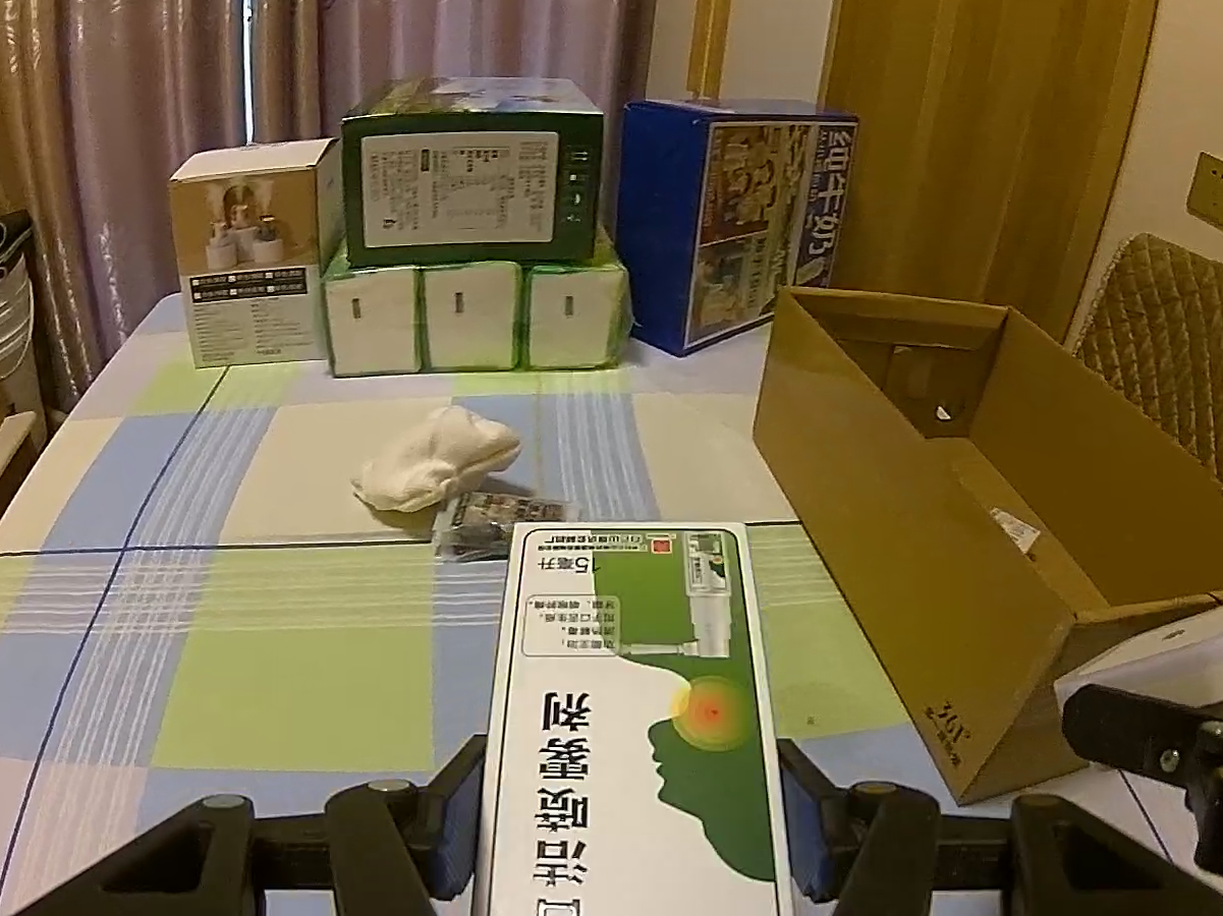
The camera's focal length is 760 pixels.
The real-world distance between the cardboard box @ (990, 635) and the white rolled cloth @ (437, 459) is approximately 325 mm.
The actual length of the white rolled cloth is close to 99 mm.
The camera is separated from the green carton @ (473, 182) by 516 mm.
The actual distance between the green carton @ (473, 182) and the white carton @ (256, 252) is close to 194 mm.
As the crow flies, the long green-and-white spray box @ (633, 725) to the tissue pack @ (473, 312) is 524 mm.
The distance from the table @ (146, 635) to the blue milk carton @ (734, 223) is 567 mm.
